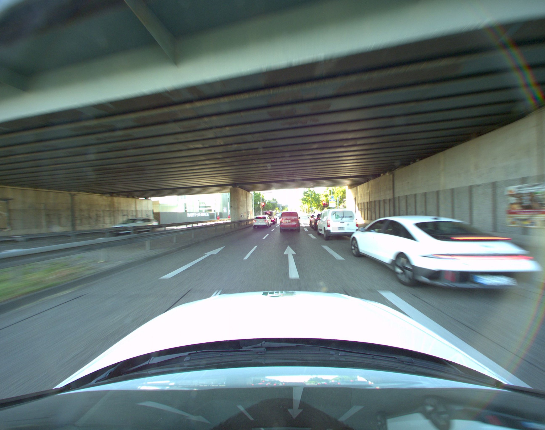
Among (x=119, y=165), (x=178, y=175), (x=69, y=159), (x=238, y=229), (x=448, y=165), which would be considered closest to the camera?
(x=448, y=165)

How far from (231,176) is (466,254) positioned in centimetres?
1771

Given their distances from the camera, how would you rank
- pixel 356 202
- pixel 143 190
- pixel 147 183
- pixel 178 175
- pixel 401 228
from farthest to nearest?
pixel 143 190, pixel 356 202, pixel 147 183, pixel 178 175, pixel 401 228

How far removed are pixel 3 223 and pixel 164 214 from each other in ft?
79.0

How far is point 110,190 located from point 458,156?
111ft

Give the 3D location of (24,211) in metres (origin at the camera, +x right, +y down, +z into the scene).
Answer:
(-24.77, -0.21, 20.08)

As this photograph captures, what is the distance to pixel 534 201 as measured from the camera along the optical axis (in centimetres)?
683

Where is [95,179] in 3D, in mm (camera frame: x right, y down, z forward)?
(-16502, -3130, 18655)

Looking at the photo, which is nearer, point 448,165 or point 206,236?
point 448,165

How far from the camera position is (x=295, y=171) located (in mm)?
17465

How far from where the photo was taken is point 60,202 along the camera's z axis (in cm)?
2321

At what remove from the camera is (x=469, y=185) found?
940 cm

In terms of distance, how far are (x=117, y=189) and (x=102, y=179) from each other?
26.8 feet

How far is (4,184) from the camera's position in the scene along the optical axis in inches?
760

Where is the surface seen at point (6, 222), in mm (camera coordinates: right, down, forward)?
(-24785, 745, 18758)

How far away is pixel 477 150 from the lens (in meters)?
8.97

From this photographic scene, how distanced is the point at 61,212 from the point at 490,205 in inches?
1441

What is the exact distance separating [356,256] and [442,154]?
8684mm

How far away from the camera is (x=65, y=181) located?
18.8m

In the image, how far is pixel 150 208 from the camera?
37.6 metres

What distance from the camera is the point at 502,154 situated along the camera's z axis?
25.9 feet

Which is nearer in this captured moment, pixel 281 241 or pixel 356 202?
pixel 281 241

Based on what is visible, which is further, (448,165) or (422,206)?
(422,206)
